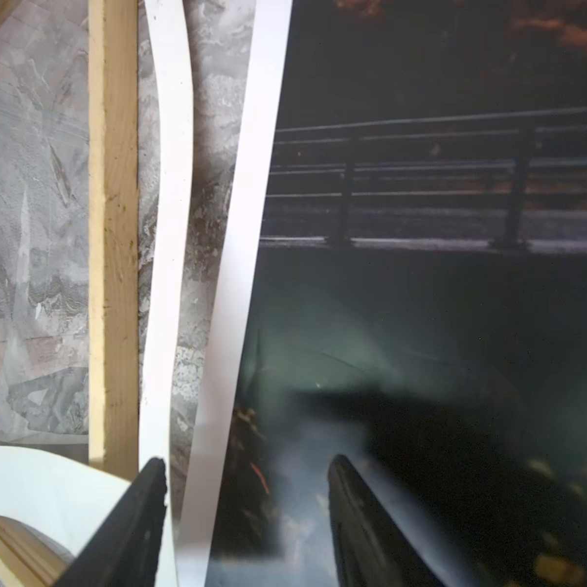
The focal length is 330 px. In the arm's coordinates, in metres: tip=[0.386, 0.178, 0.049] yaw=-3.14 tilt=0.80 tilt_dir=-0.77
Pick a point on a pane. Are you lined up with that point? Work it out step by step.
Pane: at (22, 202)
Spot straight below the gripper: (290, 441)
Offset right in the picture ≈ -0.237 m
Offset up in the picture ≈ 0.124 m
Picture right, in the arm's axes = (cos(yaw), sin(yaw)) = (cos(-3.14), sin(-3.14)) = (-1.000, -0.002)
Picture up, in the arm's axes = (-sin(yaw), cos(yaw)) = (0.002, -1.000)
Move = offset right × picture right + offset up × picture up = -0.237 × (-1.000, -0.002) + 0.124 × (0.002, -1.000) = (0.237, -0.124) m
Goal = tip + move = (0.386, 0.178) + (0.237, -0.124) = (0.623, 0.054) m
Distance to move = √(0.237² + (-0.124)²) = 0.267 m
Lined up (within 0.02 m)? 0.267 ≥ 0.02, so no
